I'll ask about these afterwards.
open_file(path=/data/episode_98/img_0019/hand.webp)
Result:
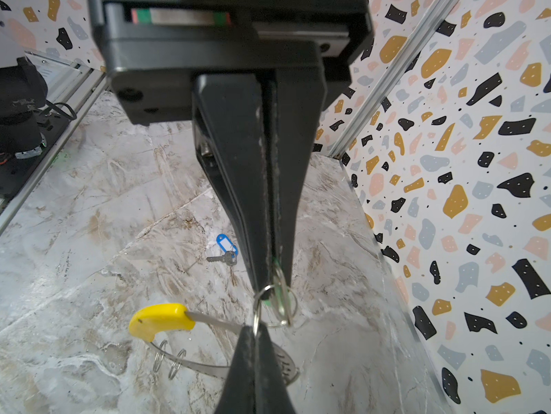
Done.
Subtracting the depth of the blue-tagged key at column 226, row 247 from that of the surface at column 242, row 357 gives -13.7 inches.
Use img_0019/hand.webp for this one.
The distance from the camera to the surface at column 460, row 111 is 20.9 inches.
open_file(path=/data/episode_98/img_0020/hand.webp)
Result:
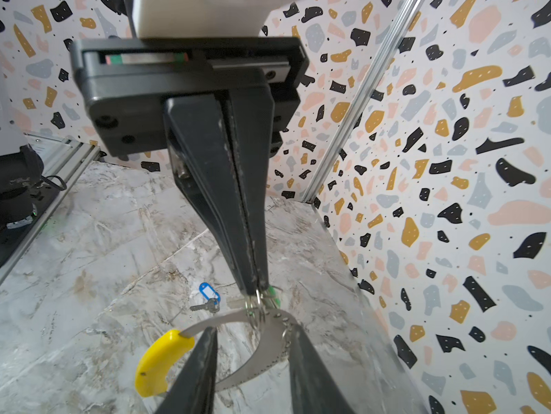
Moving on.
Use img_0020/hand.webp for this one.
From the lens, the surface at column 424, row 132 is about 22.8 inches away.
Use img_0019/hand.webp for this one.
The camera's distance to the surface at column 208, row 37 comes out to 2.9 inches.
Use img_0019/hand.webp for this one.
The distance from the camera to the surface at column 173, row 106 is 3.4 inches.
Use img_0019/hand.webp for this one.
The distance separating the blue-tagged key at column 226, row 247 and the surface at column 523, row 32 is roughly 25.5 inches.
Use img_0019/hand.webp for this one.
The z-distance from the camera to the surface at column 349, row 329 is 17.3 inches.
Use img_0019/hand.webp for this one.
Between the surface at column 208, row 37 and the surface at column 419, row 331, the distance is 25.1 inches.
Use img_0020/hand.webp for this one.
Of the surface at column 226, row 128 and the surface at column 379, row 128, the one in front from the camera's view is the surface at column 226, row 128.
